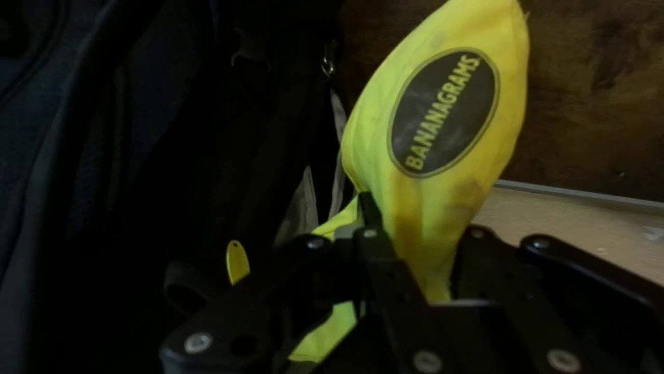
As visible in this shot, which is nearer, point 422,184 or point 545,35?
point 422,184

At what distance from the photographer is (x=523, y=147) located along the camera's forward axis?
1.144 feet

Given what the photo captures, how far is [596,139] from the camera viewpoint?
32.3 cm

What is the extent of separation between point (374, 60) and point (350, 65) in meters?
0.02

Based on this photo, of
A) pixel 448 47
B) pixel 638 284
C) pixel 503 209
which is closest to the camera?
pixel 638 284

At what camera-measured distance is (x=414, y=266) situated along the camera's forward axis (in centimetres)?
13.1

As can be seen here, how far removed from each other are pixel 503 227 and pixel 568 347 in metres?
0.29

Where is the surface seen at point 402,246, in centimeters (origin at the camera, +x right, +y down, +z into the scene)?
(2.3, 2.0, 13.0)

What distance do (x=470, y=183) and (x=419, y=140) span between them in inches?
0.83

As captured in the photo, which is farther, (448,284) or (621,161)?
(621,161)

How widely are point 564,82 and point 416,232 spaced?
260 millimetres

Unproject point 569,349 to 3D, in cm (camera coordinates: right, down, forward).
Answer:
(4.4, 3.0, 7.1)

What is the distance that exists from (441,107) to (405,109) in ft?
0.04

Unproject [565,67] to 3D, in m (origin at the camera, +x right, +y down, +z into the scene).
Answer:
(0.182, -0.096, 0.302)

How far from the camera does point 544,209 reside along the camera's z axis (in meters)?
0.35

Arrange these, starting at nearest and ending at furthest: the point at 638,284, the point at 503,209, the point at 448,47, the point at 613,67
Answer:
the point at 638,284 < the point at 448,47 < the point at 613,67 < the point at 503,209

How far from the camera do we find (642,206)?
33.6cm

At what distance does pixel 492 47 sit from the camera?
118 mm

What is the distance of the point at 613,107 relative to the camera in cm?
30.6

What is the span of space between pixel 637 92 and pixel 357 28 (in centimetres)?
22.9

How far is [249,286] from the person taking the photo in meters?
0.10

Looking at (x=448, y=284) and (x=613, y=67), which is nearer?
(x=448, y=284)

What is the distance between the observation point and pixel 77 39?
0.29 metres
